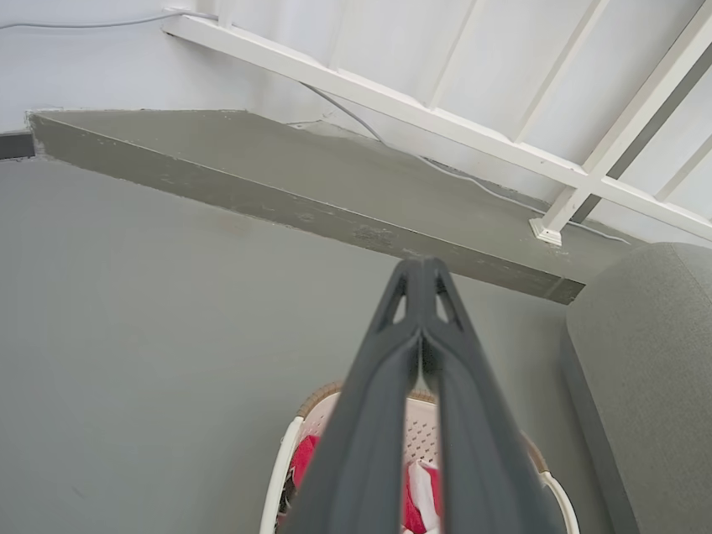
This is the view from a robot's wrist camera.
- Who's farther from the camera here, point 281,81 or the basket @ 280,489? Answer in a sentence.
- In this photo, of point 281,81 and the basket @ 280,489, the more distant one is point 281,81.
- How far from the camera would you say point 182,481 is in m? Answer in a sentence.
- From where the picture was taken, point 182,481 is about 0.457 m away.
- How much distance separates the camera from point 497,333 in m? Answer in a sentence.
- Measured from the camera, point 497,333 is 0.749 m away.
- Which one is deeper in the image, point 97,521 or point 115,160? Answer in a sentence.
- When point 115,160 and point 97,521 are compared by camera distance, the farther is point 115,160.
